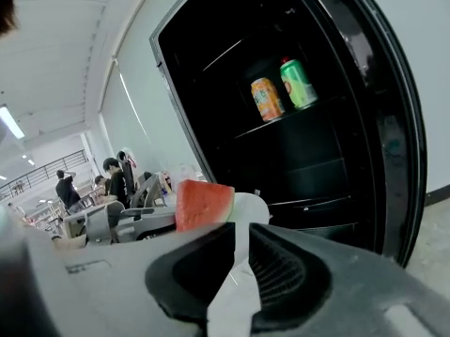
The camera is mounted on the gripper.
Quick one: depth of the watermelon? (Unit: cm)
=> 15.6 centimetres
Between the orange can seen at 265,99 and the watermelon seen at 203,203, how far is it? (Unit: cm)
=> 28.6 centimetres
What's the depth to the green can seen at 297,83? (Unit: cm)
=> 28.7 centimetres
